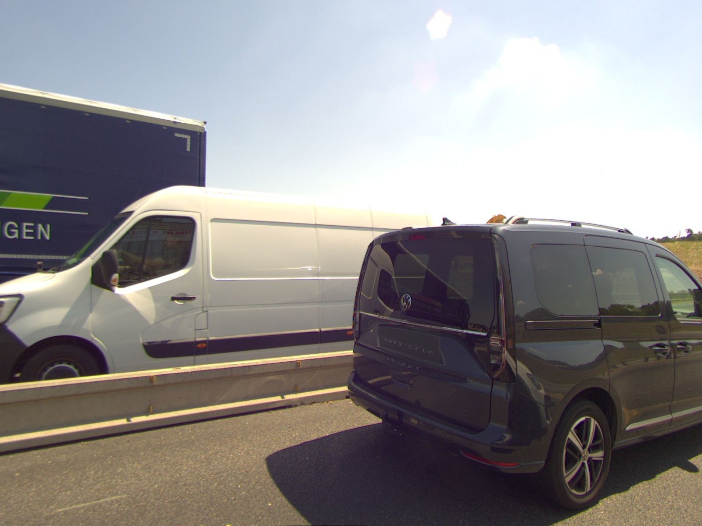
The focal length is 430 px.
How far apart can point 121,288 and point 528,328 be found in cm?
393

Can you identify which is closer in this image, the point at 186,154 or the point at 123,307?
the point at 123,307

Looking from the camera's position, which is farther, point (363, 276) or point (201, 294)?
point (201, 294)

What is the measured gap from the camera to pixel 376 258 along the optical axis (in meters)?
2.14

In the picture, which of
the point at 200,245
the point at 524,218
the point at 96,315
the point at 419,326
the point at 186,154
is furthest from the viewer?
the point at 186,154

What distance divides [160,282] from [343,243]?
136 inches

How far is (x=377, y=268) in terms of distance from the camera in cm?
206

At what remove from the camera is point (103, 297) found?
4362 millimetres

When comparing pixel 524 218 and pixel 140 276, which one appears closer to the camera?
pixel 524 218

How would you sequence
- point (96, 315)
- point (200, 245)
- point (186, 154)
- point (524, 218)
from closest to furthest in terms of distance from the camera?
point (524, 218) → point (96, 315) → point (200, 245) → point (186, 154)

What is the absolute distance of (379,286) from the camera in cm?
216

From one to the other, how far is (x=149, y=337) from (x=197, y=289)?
0.70 meters

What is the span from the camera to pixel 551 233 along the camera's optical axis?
9.84ft

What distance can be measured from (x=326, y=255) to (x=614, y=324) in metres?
2.51

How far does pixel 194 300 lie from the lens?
15.8ft

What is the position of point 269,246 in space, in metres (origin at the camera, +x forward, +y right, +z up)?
(5.27, -1.01, 0.19)

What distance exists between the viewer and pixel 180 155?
7557 mm

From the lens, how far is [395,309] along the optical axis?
2.10 m

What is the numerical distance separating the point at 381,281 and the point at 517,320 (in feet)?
3.13

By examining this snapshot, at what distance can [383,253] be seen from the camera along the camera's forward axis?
7.07 feet

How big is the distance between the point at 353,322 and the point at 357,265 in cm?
26

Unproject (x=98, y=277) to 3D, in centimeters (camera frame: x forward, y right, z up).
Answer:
(499, -301, -17)

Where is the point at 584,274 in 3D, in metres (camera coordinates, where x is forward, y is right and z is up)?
(2.97, 1.55, -0.07)
